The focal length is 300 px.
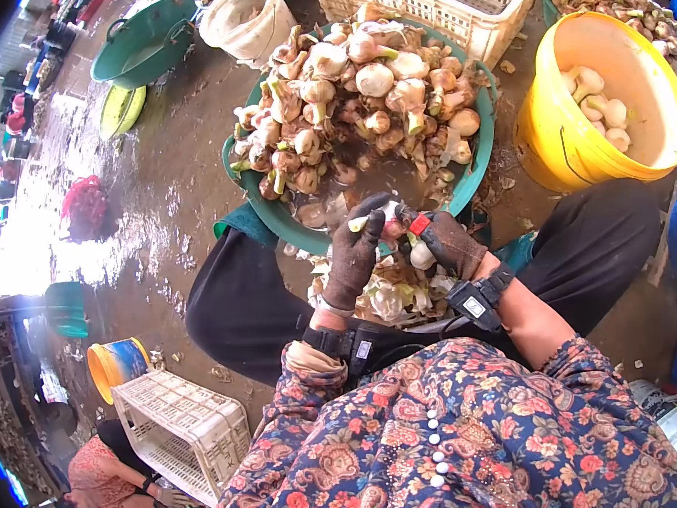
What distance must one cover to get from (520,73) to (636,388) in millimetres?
951

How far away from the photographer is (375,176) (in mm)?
589

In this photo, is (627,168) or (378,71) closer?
(627,168)

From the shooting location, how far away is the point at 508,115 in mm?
578

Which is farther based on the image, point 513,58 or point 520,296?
point 513,58

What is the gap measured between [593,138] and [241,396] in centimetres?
117.5

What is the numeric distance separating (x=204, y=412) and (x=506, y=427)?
99.2cm

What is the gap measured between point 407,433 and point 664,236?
2.336 feet

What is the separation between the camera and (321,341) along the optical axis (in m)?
0.359

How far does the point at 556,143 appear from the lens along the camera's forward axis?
36.8cm

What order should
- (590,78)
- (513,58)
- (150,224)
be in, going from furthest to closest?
(150,224) → (513,58) → (590,78)

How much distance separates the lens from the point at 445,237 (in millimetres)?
338

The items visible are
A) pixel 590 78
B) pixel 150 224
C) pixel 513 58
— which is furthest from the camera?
pixel 150 224

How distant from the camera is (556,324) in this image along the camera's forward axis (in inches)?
10.77

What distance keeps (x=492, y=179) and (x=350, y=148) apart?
0.337 metres

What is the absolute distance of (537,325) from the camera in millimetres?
285

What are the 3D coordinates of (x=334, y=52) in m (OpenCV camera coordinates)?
(-0.022, -0.336, 0.411)

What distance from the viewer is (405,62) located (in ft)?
1.374

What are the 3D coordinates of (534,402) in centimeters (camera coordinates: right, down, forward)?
(13.1, 10.7, 15.3)

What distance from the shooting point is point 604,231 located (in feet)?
0.886

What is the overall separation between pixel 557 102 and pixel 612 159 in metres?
0.114

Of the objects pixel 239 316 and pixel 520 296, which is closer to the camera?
pixel 520 296

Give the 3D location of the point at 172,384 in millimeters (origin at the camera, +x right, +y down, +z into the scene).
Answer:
(-708, 519, 987)
